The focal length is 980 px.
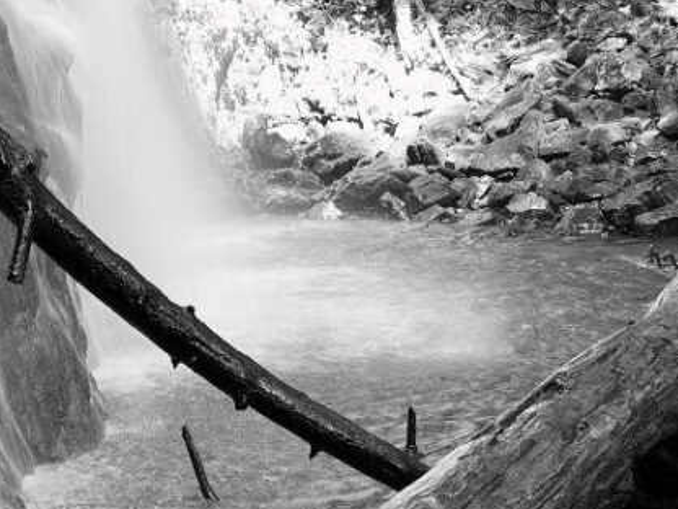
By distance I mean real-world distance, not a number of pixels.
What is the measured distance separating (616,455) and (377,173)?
1310cm

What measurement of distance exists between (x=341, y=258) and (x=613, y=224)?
356 cm

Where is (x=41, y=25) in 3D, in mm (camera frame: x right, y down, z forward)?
(-4035, -3124, 13000)

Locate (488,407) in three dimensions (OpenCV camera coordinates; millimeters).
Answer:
(1128, 1185, 7825)

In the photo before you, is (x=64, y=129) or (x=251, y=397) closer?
(x=251, y=397)

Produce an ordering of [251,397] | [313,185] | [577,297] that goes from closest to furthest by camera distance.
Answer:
[251,397] < [577,297] < [313,185]

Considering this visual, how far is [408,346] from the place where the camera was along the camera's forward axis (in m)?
9.65

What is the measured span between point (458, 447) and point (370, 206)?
511 inches

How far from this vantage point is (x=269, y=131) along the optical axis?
19028 mm

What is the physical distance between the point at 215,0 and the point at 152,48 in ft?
6.76

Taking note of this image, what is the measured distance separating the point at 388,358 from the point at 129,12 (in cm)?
1122

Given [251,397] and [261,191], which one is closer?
[251,397]

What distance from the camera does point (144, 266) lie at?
43.3 feet

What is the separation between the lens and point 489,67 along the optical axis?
19.3 meters

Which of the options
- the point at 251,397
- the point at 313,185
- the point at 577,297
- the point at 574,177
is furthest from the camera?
the point at 313,185

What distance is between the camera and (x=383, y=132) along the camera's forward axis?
18756mm

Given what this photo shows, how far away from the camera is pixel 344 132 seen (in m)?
18.7

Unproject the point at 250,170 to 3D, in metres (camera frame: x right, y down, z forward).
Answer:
(-1.73, -1.61, 18.82)

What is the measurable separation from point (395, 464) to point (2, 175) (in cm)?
203

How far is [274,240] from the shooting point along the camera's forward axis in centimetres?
1573

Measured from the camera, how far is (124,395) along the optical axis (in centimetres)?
897

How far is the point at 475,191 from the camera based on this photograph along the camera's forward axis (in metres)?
15.6

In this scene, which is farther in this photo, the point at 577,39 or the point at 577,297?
the point at 577,39
